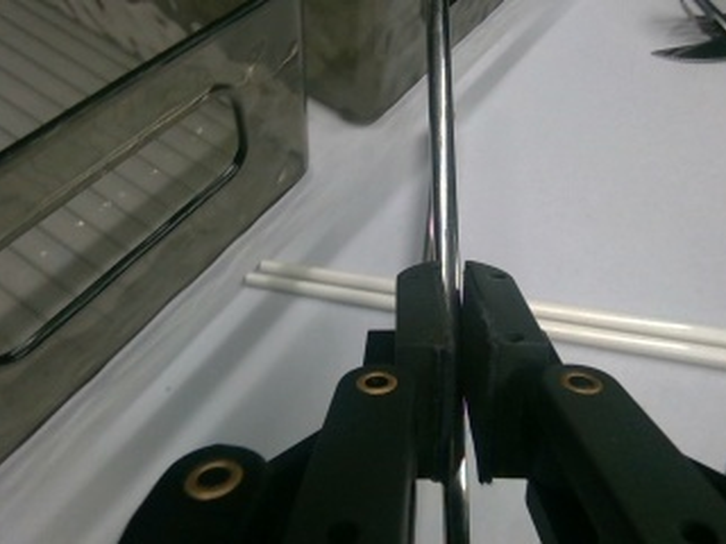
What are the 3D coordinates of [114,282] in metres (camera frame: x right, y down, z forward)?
(-0.064, 0.003, 0.133)

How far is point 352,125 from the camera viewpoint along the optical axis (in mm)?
209

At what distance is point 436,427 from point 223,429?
0.284 feet

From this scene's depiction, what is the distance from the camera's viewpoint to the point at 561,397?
0.07 metres

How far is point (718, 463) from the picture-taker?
14.5 cm

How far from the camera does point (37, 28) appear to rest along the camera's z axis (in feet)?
0.73

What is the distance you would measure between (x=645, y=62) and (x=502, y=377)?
9.79 inches

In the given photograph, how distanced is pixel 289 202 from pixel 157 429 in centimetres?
8.8

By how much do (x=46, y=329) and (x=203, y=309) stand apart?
0.154ft

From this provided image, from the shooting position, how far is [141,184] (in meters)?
0.18

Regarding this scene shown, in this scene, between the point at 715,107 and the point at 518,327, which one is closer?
the point at 518,327

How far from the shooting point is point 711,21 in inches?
10.51

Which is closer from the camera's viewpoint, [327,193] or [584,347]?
[584,347]

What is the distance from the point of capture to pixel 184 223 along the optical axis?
145 millimetres

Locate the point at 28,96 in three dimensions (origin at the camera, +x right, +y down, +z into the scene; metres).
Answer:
(-0.129, -0.068, 0.202)

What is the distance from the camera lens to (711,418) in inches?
6.00

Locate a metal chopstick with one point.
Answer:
[441,146]

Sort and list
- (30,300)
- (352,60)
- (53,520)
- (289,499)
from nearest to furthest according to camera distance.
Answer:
(289,499) → (53,520) → (30,300) → (352,60)
